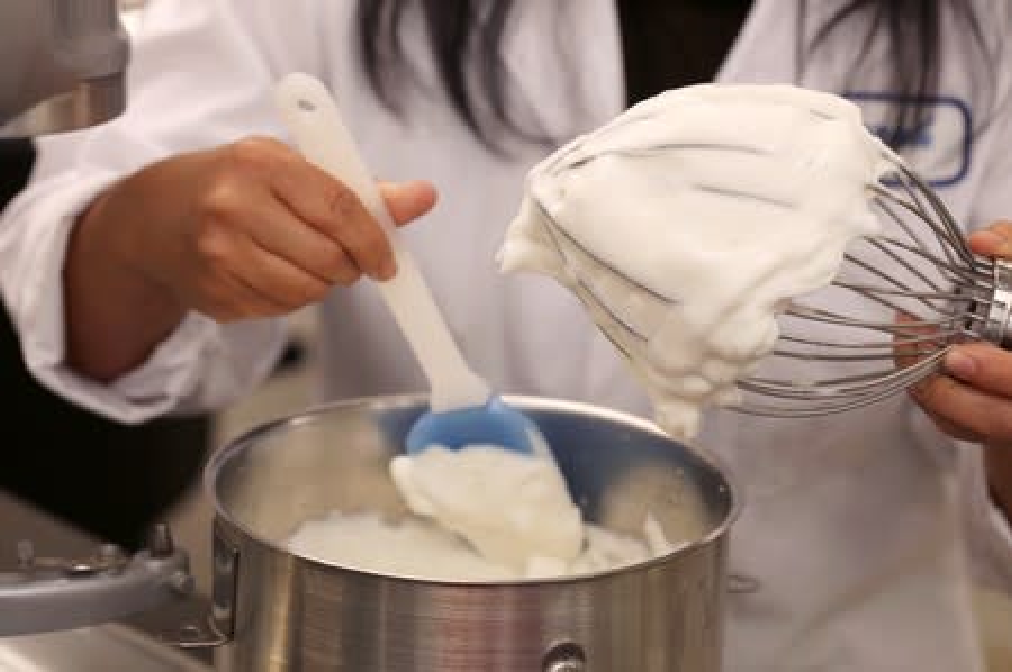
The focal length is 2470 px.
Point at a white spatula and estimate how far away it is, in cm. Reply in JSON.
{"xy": [405, 288], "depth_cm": 106.8}
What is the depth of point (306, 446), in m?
1.10
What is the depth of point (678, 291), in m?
0.92
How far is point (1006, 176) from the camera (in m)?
1.21
